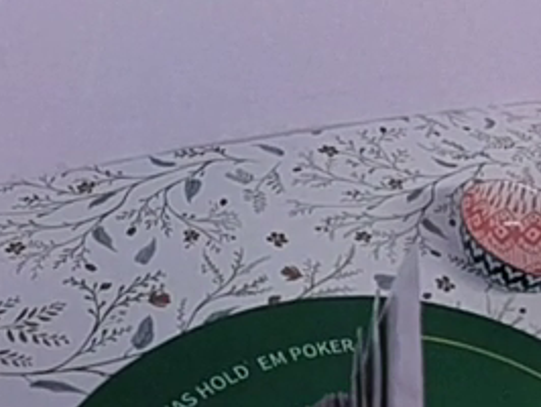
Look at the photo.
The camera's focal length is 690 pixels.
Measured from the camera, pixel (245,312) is 49.9 cm away.
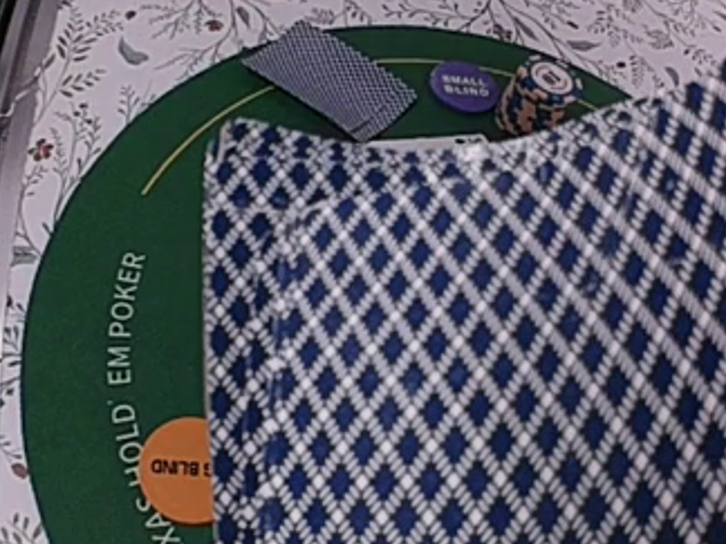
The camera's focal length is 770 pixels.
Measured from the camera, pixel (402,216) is 7.1 cm away.
